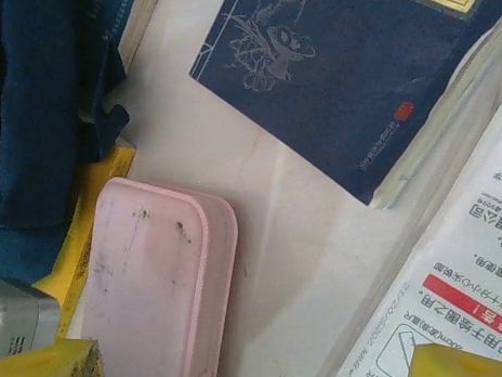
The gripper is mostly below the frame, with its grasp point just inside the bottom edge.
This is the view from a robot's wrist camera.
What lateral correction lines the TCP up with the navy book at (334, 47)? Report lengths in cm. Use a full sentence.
Laterally, the navy book at (334, 47) lies away from the gripper tips by 3.4 centimetres to the right.
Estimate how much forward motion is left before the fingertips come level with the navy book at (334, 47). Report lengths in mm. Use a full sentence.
The approach-axis offset between the TCP and the navy book at (334, 47) is 129 millimetres.
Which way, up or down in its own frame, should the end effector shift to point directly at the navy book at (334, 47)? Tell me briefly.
It's up in the gripper's frame.
